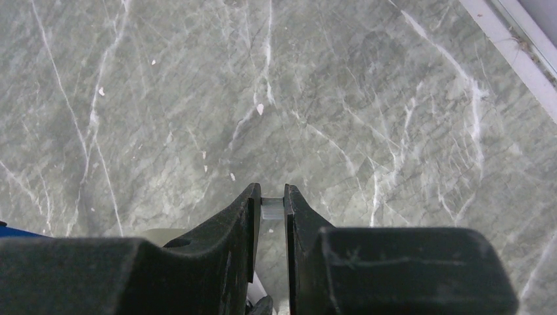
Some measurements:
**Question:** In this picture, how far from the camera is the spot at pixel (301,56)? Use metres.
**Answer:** ~0.274 m

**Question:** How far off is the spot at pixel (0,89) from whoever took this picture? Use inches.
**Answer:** ~14.3 in

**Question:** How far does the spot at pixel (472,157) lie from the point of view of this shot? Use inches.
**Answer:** ~9.6 in

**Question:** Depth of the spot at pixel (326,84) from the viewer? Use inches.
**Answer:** ~10.6 in

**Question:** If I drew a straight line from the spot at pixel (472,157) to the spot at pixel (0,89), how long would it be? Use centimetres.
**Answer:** ~54.9 cm

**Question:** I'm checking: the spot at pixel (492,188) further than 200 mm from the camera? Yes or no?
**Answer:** yes

